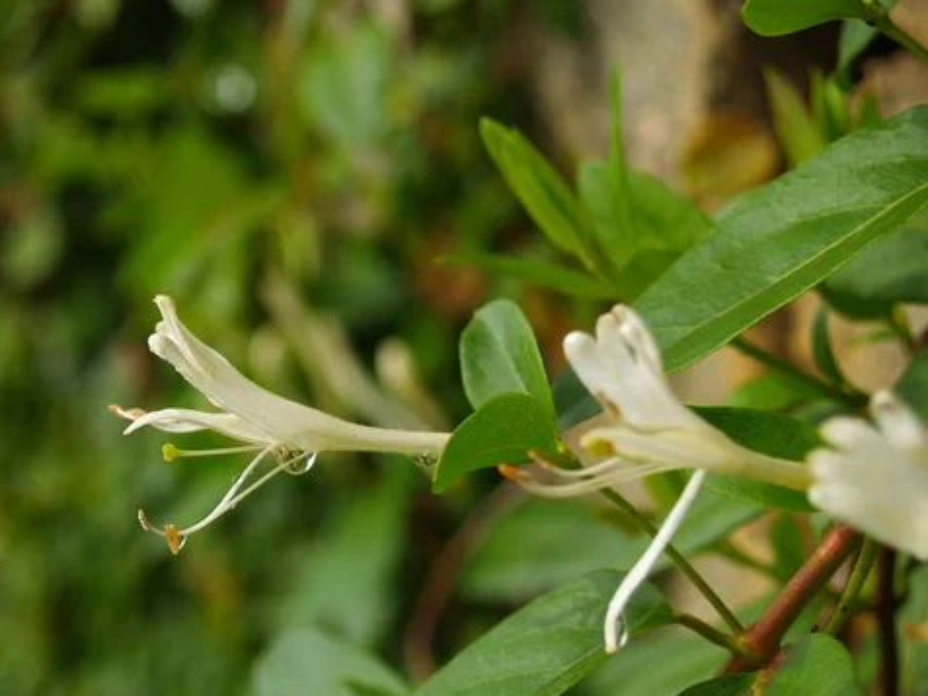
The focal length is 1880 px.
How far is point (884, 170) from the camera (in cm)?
16.4
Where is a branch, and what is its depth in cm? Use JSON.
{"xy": [755, 642], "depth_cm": 16.0}
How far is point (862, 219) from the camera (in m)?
0.163
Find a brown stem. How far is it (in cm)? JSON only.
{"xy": [889, 683], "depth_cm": 19.8}
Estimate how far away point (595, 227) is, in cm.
21.9
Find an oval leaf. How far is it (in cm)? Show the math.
Location: (788, 236)
Edge pixels: (656, 334), (925, 135)
Apparent size = √((925 − 656)² + (334 − 135)²) = 335 px
Actual size ≈ 2.9 cm
Distance from the camera = focal length × actual size / apparent size = 1880 × 2.9 / 335 = 16.3 cm
